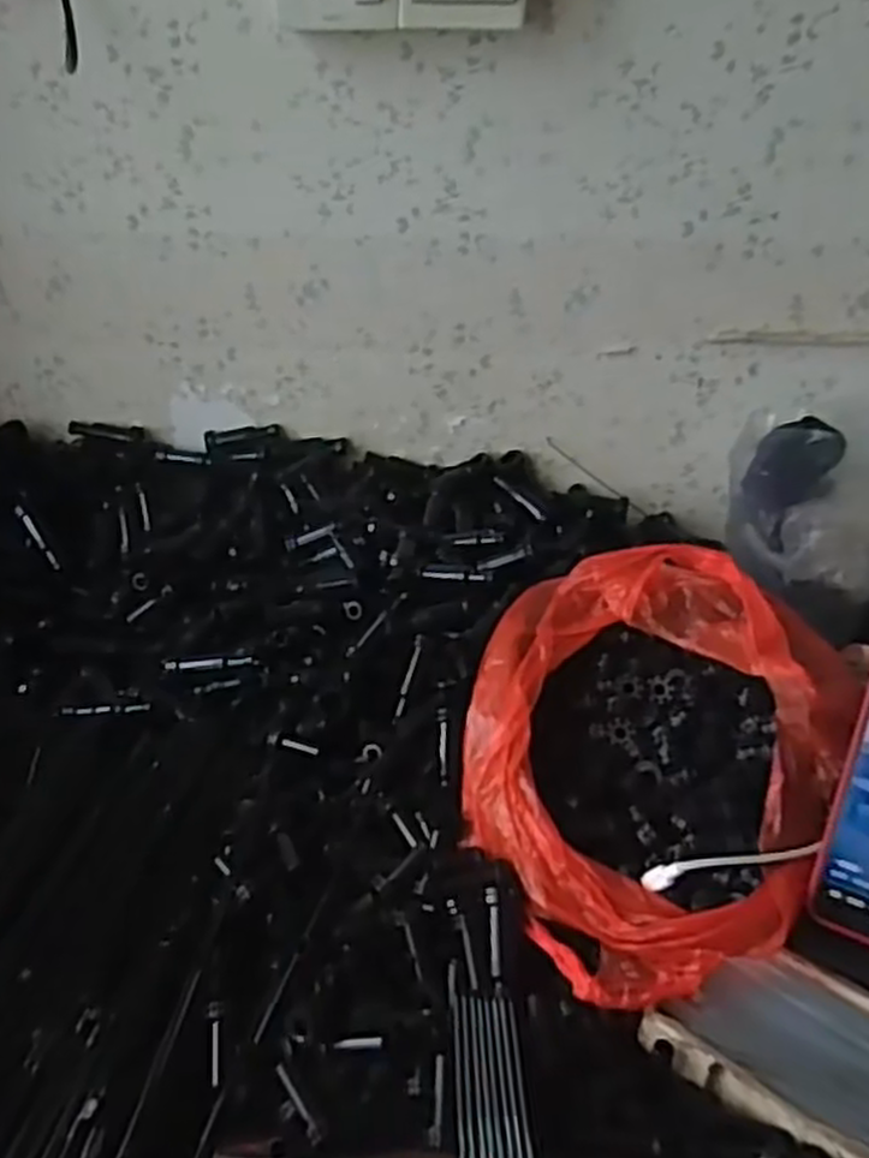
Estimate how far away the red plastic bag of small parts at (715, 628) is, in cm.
56.6
